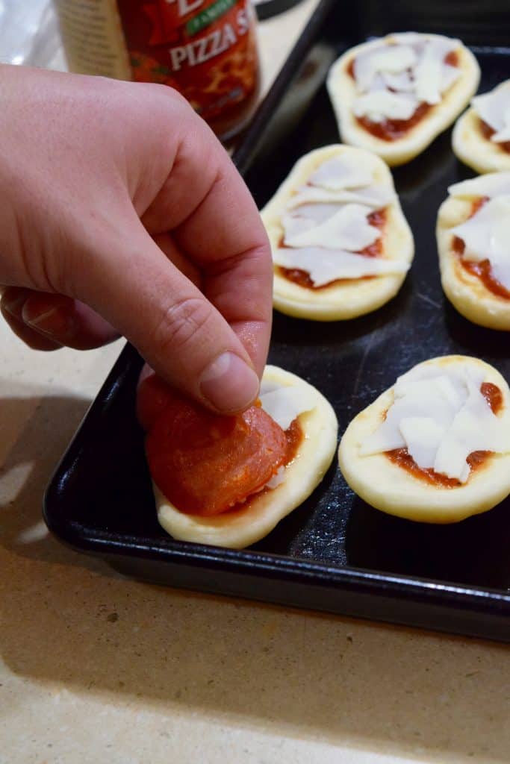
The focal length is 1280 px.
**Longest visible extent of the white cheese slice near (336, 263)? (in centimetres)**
5.1

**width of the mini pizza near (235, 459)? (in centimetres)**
6.1

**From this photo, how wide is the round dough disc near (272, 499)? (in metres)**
0.059

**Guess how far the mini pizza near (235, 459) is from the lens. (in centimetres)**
39.8

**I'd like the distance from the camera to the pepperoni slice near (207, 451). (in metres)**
0.398

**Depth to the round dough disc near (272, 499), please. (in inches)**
16.0

